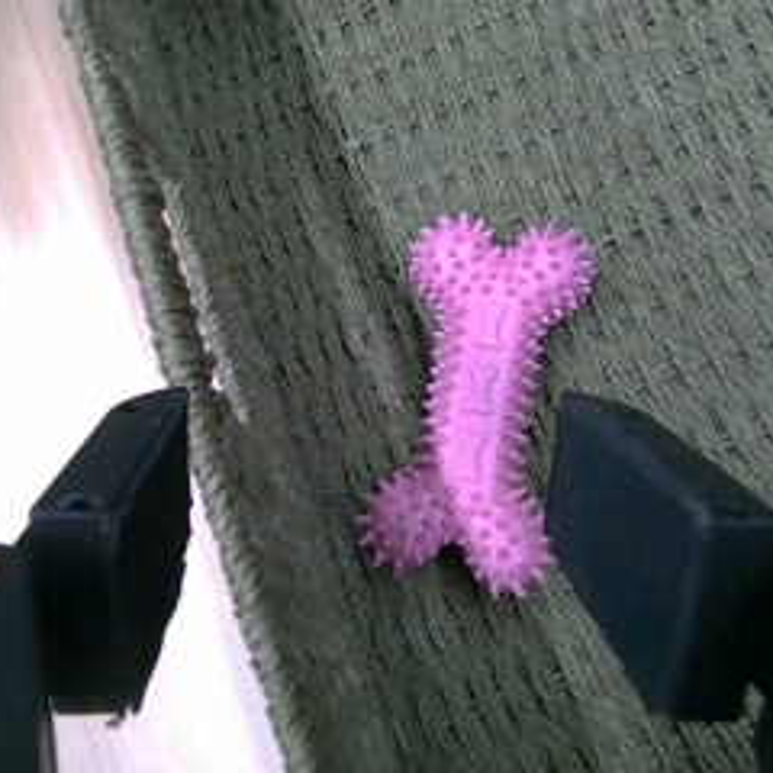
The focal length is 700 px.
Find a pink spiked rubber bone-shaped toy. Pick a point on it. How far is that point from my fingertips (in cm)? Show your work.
Where the fingertips would meet: at (357, 427), depth ≈ 11.2 cm
Pink spiked rubber bone-shaped toy: at (500, 291), depth ≈ 21.6 cm
Ahead = object depth - fingertip depth = 21.6 - 11.2 = 10.4 cm
Right of the fingertips ≈ 5.3 cm
Down from the fingertips ≈ -3.6 cm
Distance = sqrt(ahead^2 + right^2 + down^2) = sqrt(10.4^2 + 5.3^2 + (-3.6)^2) = 12.2 cm
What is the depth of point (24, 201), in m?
0.305
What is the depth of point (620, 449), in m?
0.084
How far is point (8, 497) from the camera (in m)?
0.274
